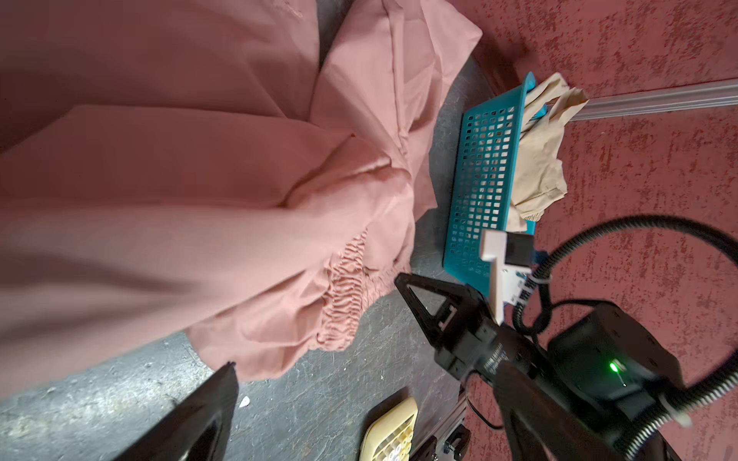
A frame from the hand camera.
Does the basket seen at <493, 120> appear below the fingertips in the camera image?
no

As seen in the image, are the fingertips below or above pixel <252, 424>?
above

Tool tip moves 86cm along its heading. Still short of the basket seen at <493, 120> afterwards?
no

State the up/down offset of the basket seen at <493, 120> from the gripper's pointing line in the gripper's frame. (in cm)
4.6 up

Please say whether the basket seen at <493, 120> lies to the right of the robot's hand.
yes

